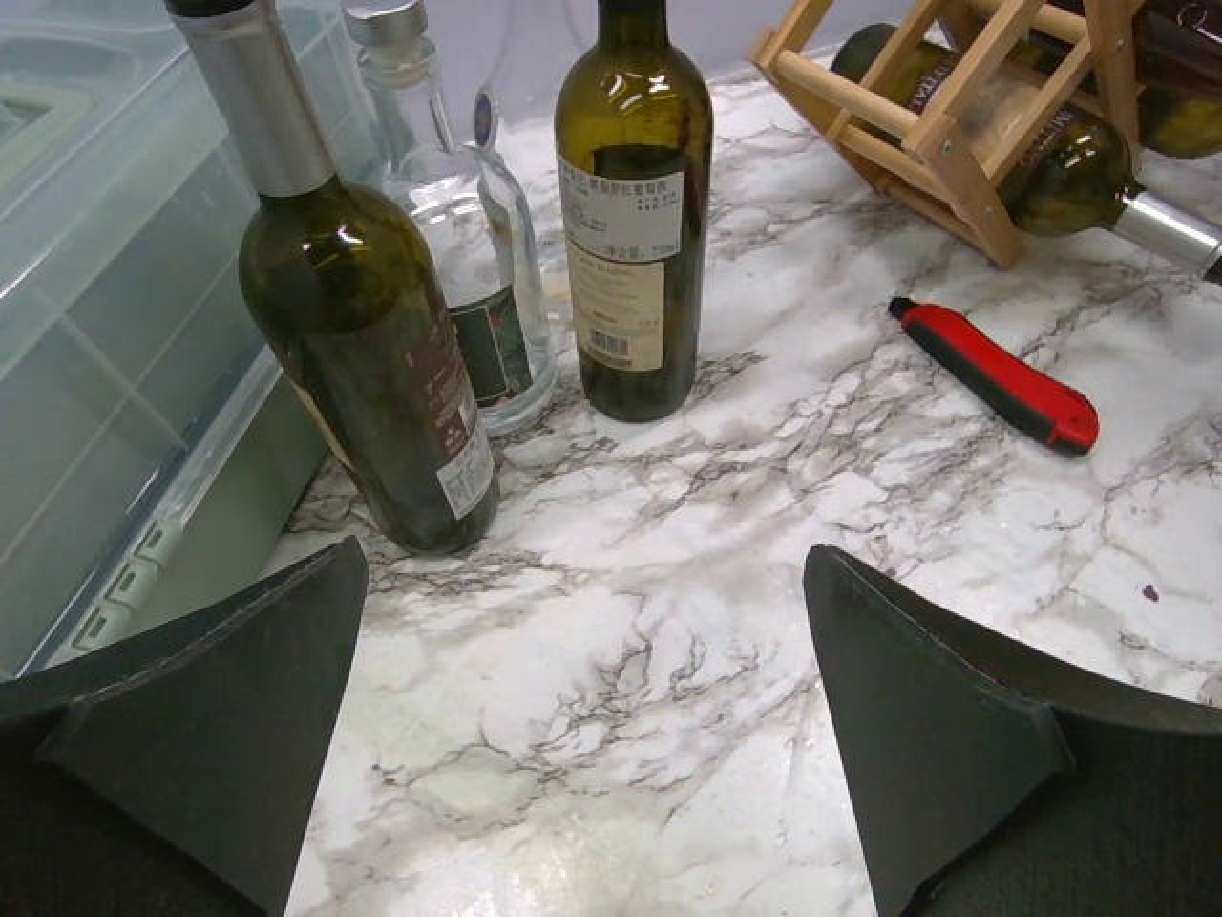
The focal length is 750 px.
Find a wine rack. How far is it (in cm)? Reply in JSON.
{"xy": [986, 37], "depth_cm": 34.7}
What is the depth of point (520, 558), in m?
0.42
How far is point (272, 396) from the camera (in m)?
0.37
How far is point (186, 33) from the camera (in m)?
0.21
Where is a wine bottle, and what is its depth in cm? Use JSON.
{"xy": [340, 295], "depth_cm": 27.3}
